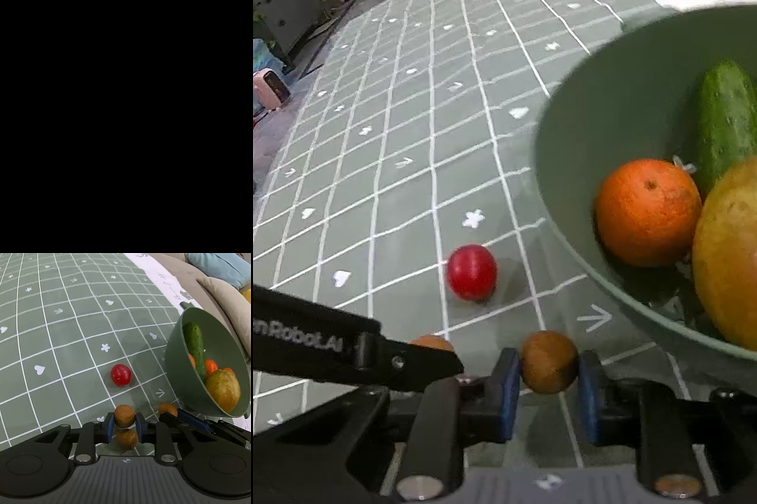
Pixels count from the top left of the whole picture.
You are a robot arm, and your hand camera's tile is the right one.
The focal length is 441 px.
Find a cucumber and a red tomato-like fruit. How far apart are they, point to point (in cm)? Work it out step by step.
Cucumber: at (728, 125), depth: about 18.0 cm
Red tomato-like fruit: at (472, 273), depth: about 21.3 cm
Offset in the image plane: about 13.6 cm
Depth offset = 21.3 - 18.0 = 3.3 cm
Total distance = sqrt(offset in the image plane^2 + depth offset^2) = sqrt(13.6^2 + 3.3^2) = 14.0 cm
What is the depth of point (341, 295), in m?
0.261
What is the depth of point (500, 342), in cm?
20.7
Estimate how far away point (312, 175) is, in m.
0.375
